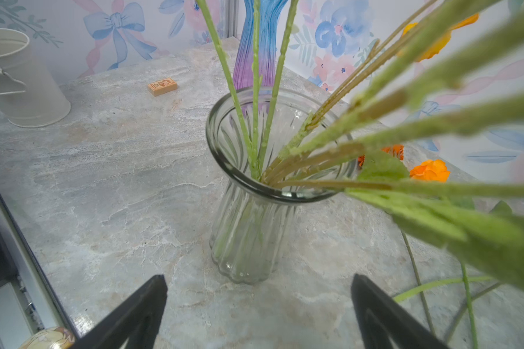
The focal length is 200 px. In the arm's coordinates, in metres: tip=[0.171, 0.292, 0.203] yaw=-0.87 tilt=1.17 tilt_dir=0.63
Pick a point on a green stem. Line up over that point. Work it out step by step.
Green stem: pixel (465, 275)
Spot straight below the gripper: (237, 326)
Error right in the image: about 0.375 m
Error up in the image: about 0.072 m
Image right, in the arm's axes = (cos(yaw), sin(yaw)) = (cos(-0.87), sin(-0.87)) = (0.645, -0.764)
Image up, in the arm's axes = (-sin(yaw), cos(yaw)) = (0.764, 0.645)
Move = error right * image right + error up * image up = 0.375 * (0.645, -0.764) + 0.072 * (0.764, 0.645) = (0.297, -0.240) m
Goal = tip + move = (0.171, 0.292) + (0.297, -0.240) = (0.468, 0.052) m
Length of the move = sqrt(0.297^2 + (-0.240)^2) = 0.382 m
Lined up before moving (within 0.02 m)? 0.382 >= 0.02, so no
